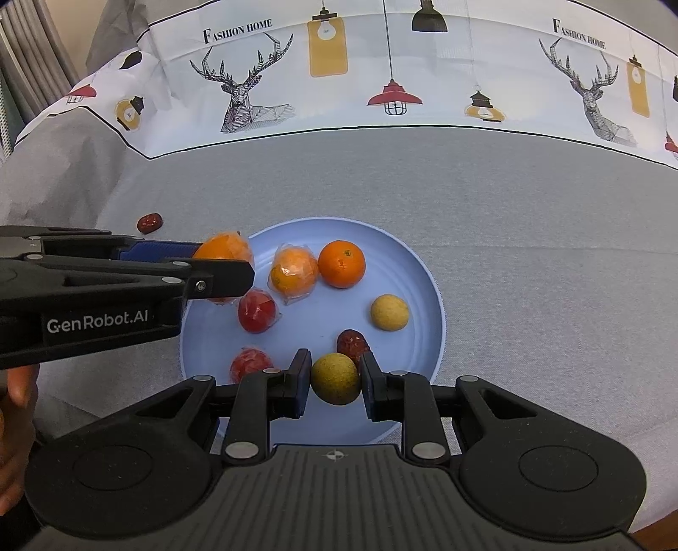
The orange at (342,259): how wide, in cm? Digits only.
3.7
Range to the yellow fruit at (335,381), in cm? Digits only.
12.3
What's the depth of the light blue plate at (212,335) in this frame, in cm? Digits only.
24.9
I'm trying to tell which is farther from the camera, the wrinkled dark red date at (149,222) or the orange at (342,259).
wrinkled dark red date
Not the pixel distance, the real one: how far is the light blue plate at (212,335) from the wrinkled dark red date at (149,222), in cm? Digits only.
18.9
